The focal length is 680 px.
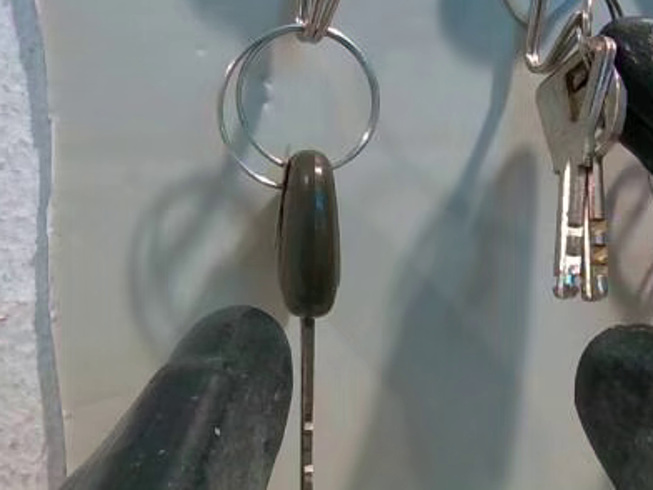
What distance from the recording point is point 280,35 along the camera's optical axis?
15.0 cm

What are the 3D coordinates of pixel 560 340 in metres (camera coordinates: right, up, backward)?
(0.070, -0.029, -0.196)

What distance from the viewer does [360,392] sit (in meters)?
0.18

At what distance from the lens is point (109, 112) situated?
144 millimetres

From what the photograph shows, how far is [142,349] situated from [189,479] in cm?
9.8

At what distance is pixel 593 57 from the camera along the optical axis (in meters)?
0.14

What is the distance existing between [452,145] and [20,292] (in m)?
0.10

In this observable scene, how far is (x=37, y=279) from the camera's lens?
0.487 ft

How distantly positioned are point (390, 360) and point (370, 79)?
0.07 metres

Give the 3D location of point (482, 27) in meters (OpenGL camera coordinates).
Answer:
(0.038, 0.053, -0.166)

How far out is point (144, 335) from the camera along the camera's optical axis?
15.5 centimetres

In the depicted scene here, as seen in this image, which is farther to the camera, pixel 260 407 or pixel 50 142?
pixel 50 142

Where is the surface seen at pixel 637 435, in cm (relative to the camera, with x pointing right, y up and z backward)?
(4.0, -2.4, -8.2)

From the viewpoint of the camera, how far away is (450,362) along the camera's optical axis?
183 millimetres

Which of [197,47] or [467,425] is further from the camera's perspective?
[467,425]

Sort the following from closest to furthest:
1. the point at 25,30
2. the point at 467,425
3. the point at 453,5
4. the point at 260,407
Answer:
the point at 260,407
the point at 25,30
the point at 453,5
the point at 467,425

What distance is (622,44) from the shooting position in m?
0.14

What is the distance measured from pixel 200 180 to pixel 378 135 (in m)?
0.04

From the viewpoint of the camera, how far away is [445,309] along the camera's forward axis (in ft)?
0.59

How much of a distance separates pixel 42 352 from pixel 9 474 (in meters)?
0.03

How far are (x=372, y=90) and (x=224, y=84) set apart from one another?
0.113 ft

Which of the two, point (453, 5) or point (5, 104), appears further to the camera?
point (453, 5)

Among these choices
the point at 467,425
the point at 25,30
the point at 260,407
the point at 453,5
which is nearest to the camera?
the point at 260,407
